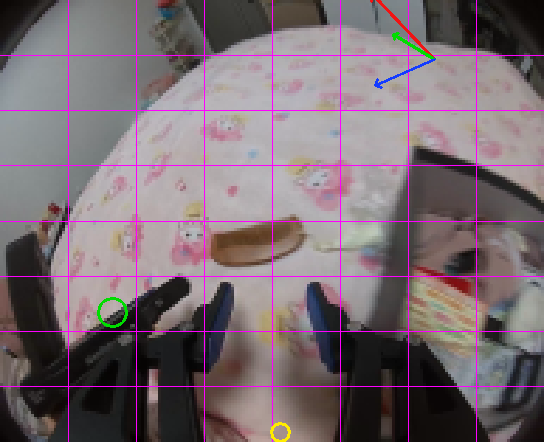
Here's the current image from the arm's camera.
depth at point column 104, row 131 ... 1298 millimeters.
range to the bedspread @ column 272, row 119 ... 361 millimeters.
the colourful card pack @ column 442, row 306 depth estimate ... 130 millimeters.
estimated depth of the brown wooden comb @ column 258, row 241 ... 258 millimeters.
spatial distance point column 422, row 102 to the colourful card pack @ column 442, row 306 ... 404 millimeters.
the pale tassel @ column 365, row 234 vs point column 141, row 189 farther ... Point column 141, row 189.
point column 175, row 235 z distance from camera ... 299 millimeters.
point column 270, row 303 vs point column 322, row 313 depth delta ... 133 millimeters.
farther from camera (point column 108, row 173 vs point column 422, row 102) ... Point column 108, row 173.
